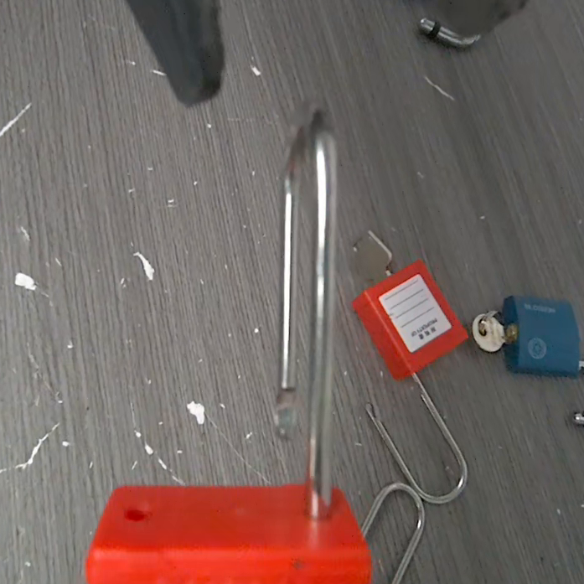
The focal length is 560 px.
Operator: In this image, is the labelled red lock located at (406, 313) narrower than 60 millimetres?
(a) No
(b) Yes
Robot: (b)
Operator: Tell me how far into the scene the labelled red lock located at (406, 313) sits, measured from the camera.
(a) 197 millimetres
(b) 284 millimetres
Robot: (b)
